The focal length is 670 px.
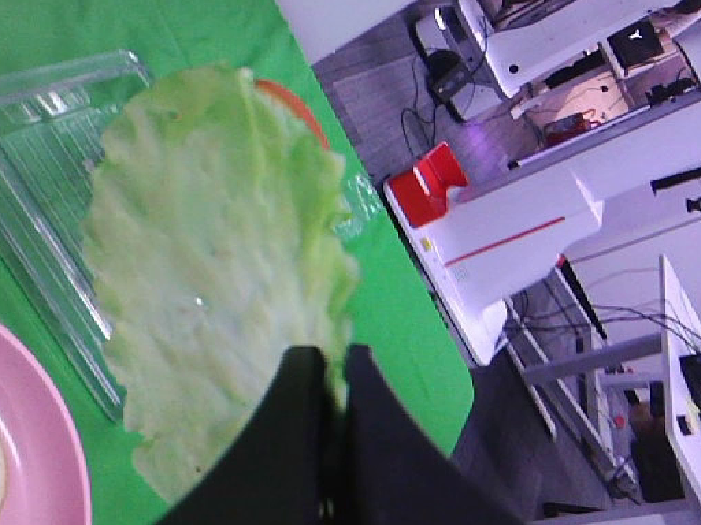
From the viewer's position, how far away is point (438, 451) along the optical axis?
3.37 inches

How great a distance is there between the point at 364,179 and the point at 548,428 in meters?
2.233

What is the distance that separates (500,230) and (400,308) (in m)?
1.139

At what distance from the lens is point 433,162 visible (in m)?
1.872

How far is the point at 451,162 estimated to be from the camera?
1.973 m

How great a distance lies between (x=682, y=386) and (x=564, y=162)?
1.946ft

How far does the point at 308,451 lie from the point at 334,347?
0.103 feet

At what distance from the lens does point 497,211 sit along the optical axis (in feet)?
5.708

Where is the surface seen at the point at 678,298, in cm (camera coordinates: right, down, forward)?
(100.6, 10.8, 215.4)

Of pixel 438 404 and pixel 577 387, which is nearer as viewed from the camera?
pixel 438 404

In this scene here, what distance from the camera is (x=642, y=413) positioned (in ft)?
10.966

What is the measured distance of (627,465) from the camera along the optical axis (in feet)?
9.941

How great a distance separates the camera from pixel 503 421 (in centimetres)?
240.1

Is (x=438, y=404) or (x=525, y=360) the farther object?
(x=525, y=360)

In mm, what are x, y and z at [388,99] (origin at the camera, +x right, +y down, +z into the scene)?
(140, -606, 2471)

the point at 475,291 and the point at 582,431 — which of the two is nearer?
the point at 475,291

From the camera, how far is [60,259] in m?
0.323

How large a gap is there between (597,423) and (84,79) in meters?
2.951

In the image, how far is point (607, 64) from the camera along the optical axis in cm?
299.0

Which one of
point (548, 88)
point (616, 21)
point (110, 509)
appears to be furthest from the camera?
point (548, 88)

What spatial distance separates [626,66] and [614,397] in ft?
4.891

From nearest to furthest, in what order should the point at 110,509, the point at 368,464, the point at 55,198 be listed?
the point at 368,464 < the point at 110,509 < the point at 55,198

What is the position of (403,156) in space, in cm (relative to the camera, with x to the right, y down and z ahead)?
(18.9, -38.0, 240.5)
